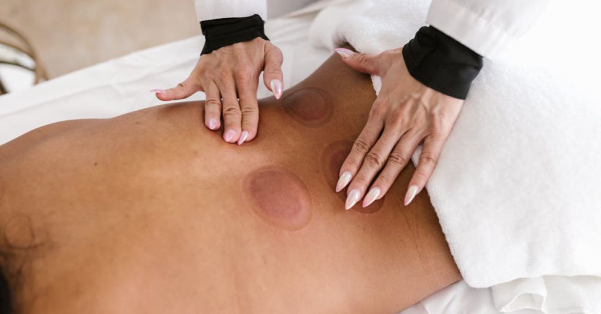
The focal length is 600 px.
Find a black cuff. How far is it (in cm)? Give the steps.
Pixel: (442, 62)
Opposite edges: (408, 42), (471, 80)
Apparent size = sqrt((471 - 408)^2 + (80 - 42)^2) = 74 px
Physical size: about 7.0 cm
Distance from the camera = focal length * physical size / apparent size = 600 * 7.0 / 74 = 56.8 cm
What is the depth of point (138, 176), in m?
0.514
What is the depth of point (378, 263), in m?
0.546
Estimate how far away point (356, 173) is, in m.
0.566
